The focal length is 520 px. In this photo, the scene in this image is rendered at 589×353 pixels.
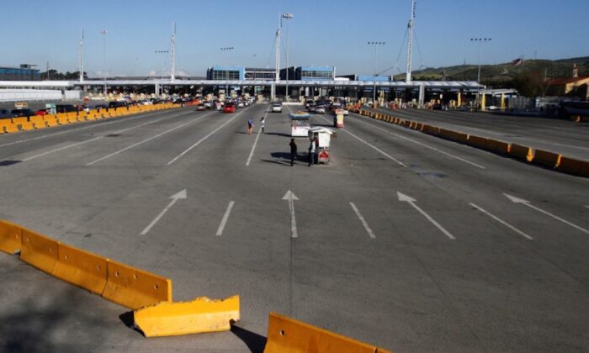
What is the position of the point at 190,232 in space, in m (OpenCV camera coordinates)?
(-2.75, 1.48, 13.67)

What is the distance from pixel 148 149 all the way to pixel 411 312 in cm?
2675

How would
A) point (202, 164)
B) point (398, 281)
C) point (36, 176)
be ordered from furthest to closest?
point (202, 164), point (36, 176), point (398, 281)

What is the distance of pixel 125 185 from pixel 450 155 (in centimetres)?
1998

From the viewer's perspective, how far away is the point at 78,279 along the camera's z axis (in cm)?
989

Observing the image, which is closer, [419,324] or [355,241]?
[419,324]

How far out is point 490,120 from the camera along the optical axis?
238ft

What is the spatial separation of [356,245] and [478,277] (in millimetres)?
3098

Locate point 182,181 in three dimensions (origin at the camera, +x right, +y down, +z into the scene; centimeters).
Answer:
(-461, 22, 2123)

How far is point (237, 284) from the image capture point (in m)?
9.99

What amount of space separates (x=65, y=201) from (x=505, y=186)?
16.8m

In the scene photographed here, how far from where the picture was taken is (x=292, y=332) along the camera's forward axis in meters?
6.97

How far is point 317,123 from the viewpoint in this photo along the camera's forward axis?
5969cm

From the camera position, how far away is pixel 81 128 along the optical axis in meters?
49.2

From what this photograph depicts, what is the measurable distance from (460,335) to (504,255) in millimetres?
4757

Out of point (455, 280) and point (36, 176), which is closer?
point (455, 280)

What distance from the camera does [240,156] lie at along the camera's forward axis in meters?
29.4

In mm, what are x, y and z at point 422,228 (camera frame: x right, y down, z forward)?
(3574, 1441, 14406)

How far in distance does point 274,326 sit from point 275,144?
28562mm

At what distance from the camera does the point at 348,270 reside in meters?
10.8

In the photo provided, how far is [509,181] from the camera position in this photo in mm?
22328

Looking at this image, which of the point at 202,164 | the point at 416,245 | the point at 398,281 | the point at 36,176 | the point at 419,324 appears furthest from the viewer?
the point at 202,164

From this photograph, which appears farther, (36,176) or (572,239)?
(36,176)
